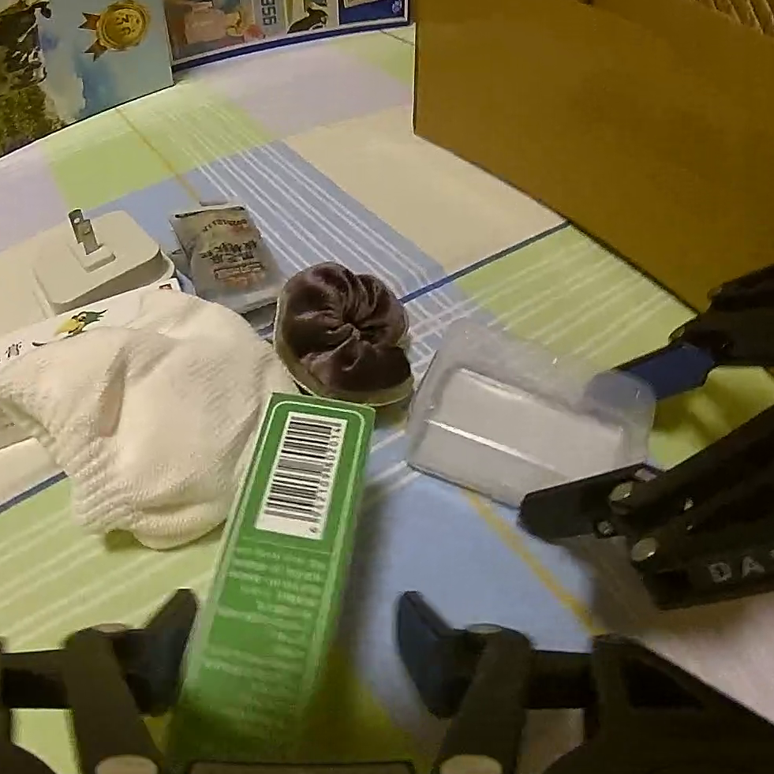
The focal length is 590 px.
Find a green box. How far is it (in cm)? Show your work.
Pixel: (264, 630)
Edge pixels: (216, 568), (339, 603)
Size in the image = sqrt((339 - 216)^2 + (603 - 568)^2) = 128 px
Real size ≈ 3.0 cm
Depth = focal length * real size / size in the image = 590 * 3.0 / 128 = 13.8 cm
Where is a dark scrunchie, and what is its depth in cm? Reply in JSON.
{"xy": [343, 323], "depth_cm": 20.5}
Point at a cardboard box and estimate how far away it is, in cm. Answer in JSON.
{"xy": [685, 138], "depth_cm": 19.6}
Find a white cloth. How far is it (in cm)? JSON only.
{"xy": [150, 409], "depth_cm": 17.6}
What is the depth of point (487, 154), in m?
0.31
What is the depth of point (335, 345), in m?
0.20
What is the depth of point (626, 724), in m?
0.06
